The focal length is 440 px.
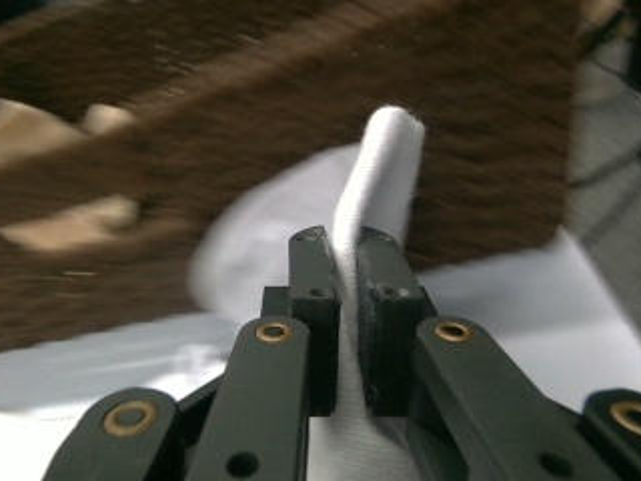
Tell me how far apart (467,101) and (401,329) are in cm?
9.5

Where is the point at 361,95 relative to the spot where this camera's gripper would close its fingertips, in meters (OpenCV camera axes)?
(0.009, -0.054, 0.025)

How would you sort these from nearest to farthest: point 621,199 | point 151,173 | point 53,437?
point 151,173, point 53,437, point 621,199

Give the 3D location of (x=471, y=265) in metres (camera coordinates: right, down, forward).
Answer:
(0.067, 0.011, 0.195)

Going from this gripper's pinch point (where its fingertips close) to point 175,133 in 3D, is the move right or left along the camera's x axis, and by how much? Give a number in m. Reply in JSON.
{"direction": "left", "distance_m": 0.053}

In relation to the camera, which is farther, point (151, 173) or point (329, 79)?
point (151, 173)

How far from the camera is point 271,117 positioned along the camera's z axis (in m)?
0.14

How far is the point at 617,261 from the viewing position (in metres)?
1.01

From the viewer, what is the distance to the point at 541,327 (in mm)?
167

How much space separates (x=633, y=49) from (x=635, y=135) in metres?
0.23

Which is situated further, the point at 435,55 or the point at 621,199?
the point at 621,199

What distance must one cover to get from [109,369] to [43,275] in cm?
5.8

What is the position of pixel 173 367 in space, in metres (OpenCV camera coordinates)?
(-0.072, 0.062, 0.208)

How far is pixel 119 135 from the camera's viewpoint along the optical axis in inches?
5.61

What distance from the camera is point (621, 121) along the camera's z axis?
52.25 inches

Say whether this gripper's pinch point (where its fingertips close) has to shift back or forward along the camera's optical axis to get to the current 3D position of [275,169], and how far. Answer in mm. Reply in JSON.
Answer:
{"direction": "forward", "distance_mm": 46}

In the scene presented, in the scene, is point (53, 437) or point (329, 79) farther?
point (53, 437)

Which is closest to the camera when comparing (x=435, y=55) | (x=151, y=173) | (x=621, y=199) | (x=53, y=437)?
(x=435, y=55)

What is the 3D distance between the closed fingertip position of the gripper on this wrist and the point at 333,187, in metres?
0.04

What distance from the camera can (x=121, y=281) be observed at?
0.21 metres

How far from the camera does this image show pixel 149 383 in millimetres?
206

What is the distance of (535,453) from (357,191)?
6.9 centimetres

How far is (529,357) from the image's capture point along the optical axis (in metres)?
0.16

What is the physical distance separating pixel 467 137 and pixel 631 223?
3.765 ft

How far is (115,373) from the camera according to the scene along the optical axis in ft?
0.71

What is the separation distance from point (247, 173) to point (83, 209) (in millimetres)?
68

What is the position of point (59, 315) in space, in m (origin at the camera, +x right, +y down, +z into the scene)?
(-0.142, 0.041, 0.229)
